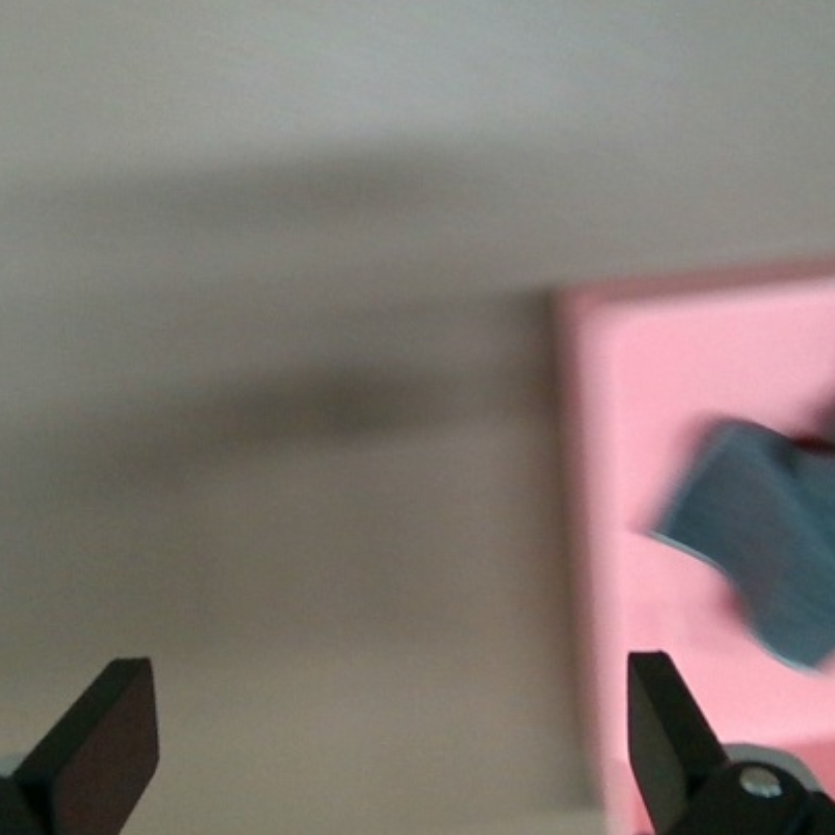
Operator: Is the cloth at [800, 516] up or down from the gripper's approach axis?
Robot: down
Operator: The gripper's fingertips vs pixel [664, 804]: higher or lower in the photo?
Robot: higher
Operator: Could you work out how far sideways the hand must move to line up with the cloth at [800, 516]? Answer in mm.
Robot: right 193
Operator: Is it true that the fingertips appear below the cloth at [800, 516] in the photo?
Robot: yes
